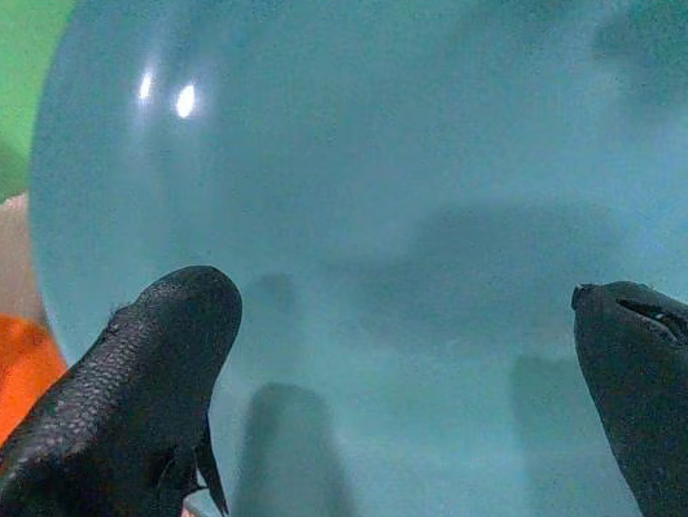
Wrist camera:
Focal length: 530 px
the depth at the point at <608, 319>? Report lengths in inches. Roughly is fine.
3 inches.
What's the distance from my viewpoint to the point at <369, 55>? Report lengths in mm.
156 millimetres.
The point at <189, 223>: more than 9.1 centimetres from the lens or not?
Yes.
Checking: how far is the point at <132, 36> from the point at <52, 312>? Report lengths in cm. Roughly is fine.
9 centimetres.
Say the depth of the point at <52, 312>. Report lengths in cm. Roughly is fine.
15 centimetres.
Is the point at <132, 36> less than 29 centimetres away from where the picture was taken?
Yes.
